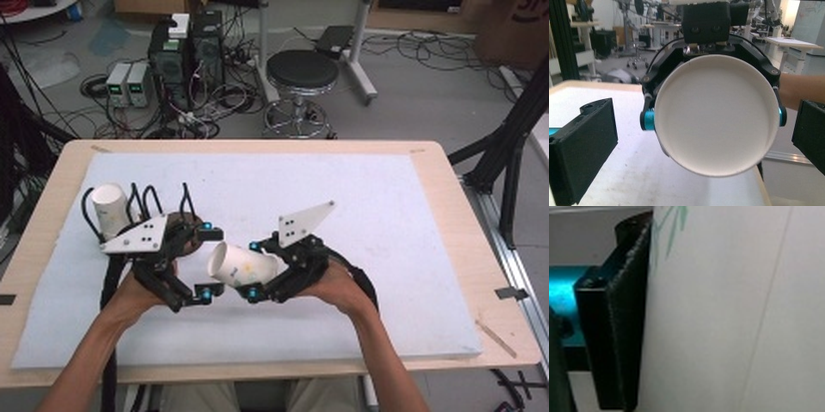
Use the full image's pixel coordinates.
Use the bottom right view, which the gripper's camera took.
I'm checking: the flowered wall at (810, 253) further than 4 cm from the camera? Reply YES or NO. YES
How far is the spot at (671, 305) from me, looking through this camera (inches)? 2.8
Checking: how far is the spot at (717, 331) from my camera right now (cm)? 6.4
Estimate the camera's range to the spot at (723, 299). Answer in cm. 6.3
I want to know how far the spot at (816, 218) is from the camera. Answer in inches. 2.3
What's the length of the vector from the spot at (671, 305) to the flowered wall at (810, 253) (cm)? 2.5
